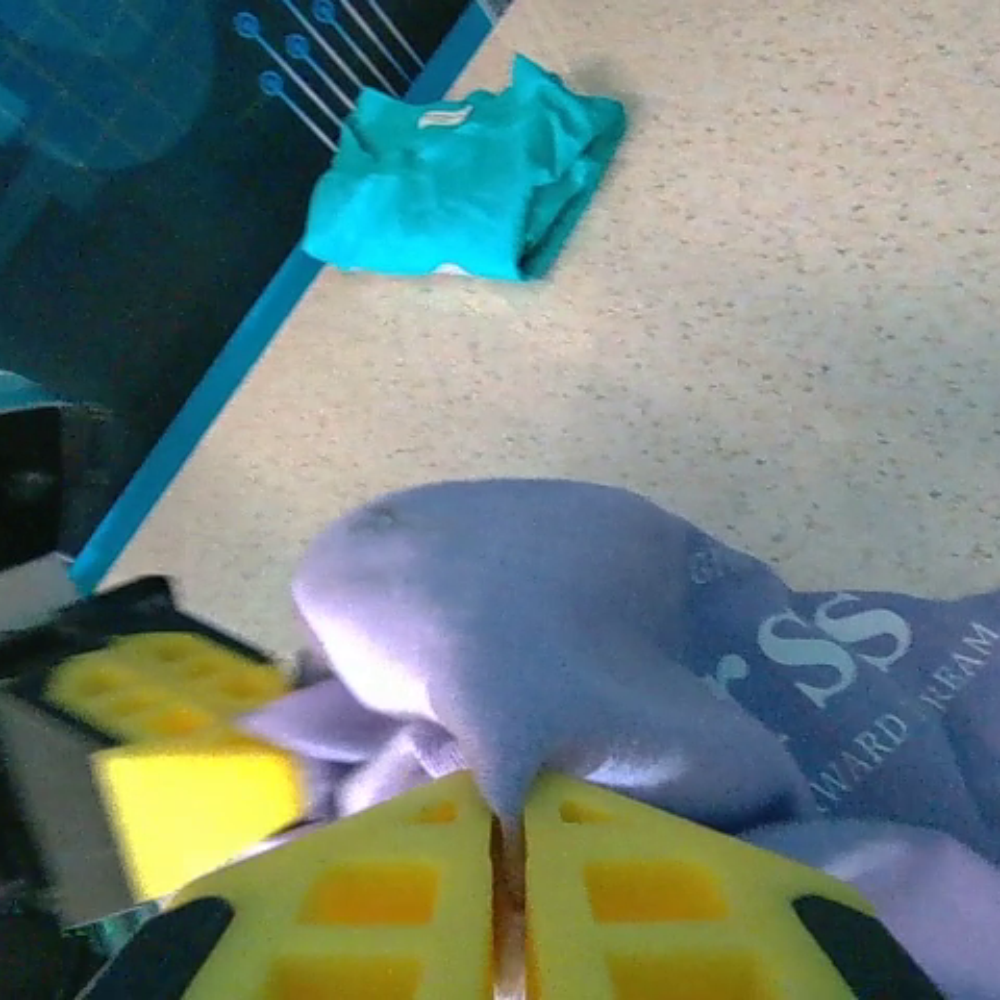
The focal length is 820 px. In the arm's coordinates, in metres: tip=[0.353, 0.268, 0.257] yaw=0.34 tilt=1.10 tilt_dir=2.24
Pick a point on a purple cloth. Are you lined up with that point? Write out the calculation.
Purple cloth: at (513, 630)
Going straight down, the gripper lands at: (897, 933)
Offset right in the image ~ 0.000 m
Offset up in the image ~ 0.022 m
Image right, in the arm's axes = (cos(yaw), sin(yaw)) = (cos(0.34), sin(0.34)) = (0.943, 0.333)
Image up, in the arm's axes = (-sin(yaw), cos(yaw)) = (-0.333, 0.943)
Move = offset right * image right + offset up * image up = 0.000 * (0.943, 0.333) + 0.022 * (-0.333, 0.943) = (-0.007, 0.021) m
Goal = tip + move = (0.353, 0.268) + (-0.007, 0.021) = (0.346, 0.289) m
Distance to move = sqrt((-0.007)**2 + 0.021**2) = 0.022 m
Lined up (within 0.02 m)? 0.022 >= 0.02, so no
